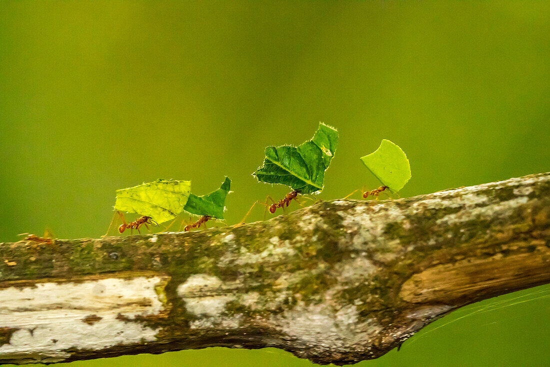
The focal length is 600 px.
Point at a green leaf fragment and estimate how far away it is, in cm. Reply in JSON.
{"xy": [301, 162], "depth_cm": 11.8}
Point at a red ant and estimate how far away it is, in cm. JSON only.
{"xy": [275, 204], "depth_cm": 14.0}
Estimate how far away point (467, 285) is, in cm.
10.1
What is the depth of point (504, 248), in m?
0.10
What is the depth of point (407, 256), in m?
0.10
